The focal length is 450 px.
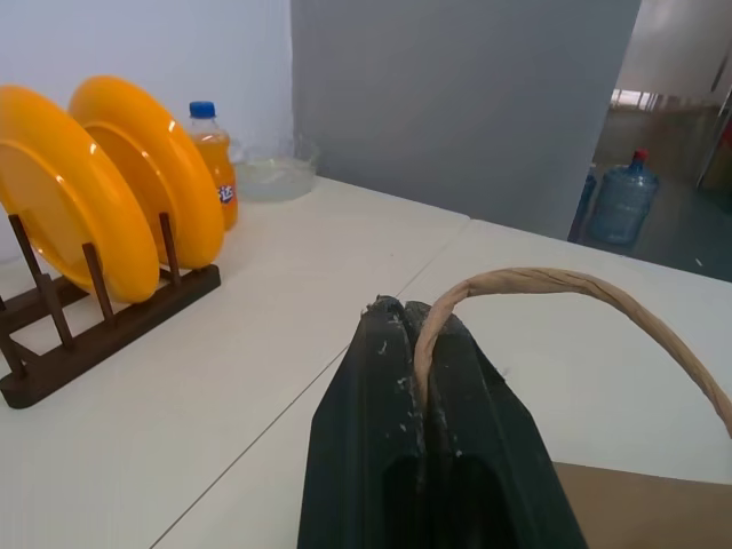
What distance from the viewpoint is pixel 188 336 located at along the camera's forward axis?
0.411 meters

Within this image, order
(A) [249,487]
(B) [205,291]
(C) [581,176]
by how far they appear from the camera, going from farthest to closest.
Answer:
1. (C) [581,176]
2. (B) [205,291]
3. (A) [249,487]

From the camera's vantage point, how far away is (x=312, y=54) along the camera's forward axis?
0.783m

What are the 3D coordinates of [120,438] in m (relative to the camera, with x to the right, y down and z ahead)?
(-0.172, 0.112, 0.315)

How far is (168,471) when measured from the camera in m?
0.295

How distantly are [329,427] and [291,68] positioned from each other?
863mm

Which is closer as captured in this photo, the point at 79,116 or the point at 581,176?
the point at 79,116

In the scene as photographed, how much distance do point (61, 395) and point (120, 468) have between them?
0.094 m

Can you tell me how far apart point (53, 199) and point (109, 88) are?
9.9cm

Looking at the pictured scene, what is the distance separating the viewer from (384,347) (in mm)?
73

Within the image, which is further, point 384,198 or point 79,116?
point 384,198

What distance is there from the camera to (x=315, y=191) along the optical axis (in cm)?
74.5

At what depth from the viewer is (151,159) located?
0.362m

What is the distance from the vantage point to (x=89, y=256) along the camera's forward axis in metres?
0.340

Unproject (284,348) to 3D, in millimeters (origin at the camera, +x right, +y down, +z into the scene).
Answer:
(-72, 62, 405)

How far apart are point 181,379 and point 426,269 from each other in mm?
293

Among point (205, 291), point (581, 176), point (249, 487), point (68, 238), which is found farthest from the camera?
point (581, 176)

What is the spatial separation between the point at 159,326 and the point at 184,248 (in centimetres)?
7.6

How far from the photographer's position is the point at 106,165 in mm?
305

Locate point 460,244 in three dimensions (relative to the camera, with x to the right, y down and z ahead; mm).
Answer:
(125, -47, 594)

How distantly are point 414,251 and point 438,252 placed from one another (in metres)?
0.030

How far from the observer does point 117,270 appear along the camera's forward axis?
0.350 meters

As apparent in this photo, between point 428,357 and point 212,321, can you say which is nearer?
point 428,357
